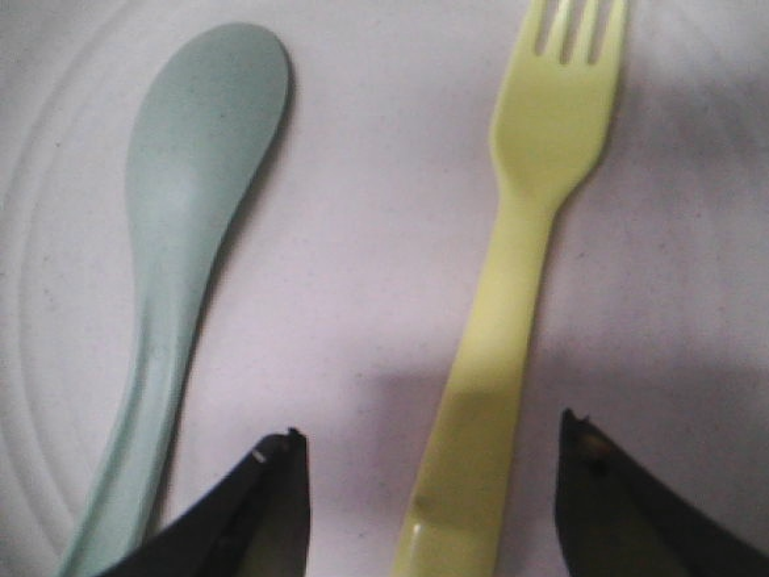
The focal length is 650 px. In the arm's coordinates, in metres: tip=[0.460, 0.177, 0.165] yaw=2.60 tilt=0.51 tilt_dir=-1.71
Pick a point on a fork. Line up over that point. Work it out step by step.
Fork: pixel (556, 95)
Spot straight below the gripper: (457, 457)
Error right in the image ≈ 0.024 m
Error up in the image ≈ 0.080 m
Image right, in the arm's axes = (cos(yaw), sin(yaw)) = (cos(2.60), sin(2.60)) = (-0.857, 0.516)
Image up, in the arm's axes = (-sin(yaw), cos(yaw)) = (-0.516, -0.857)
Move = error right · image right + error up · image up = 0.024 · (-0.857, 0.516) + 0.080 · (-0.516, -0.857) = (-0.062, -0.056) m
Goal = tip + move = (0.460, 0.177) + (-0.062, -0.056) = (0.398, 0.121) m
Length of the move = √((-0.062)² + (-0.056)²) = 0.084 m
Lined up before the move (within 0.02 m)? 0.084 ≥ 0.02, so no
